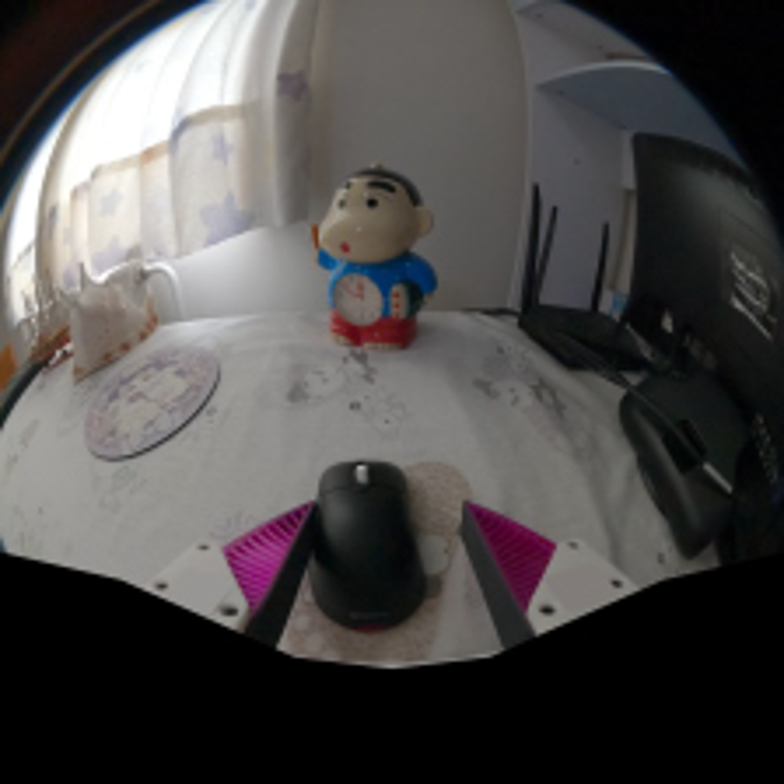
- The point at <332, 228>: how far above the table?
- around 15.1 centimetres
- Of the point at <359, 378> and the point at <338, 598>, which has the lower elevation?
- the point at <359, 378>
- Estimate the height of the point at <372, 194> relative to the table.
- around 18.7 centimetres
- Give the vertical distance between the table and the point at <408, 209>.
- around 17.1 centimetres
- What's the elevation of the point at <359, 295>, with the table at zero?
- around 6.9 centimetres
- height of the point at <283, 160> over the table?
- around 26.4 centimetres
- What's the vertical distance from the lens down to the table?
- around 19.7 centimetres
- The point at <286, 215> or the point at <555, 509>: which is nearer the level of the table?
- the point at <555, 509>
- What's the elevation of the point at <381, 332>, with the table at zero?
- around 2.5 centimetres
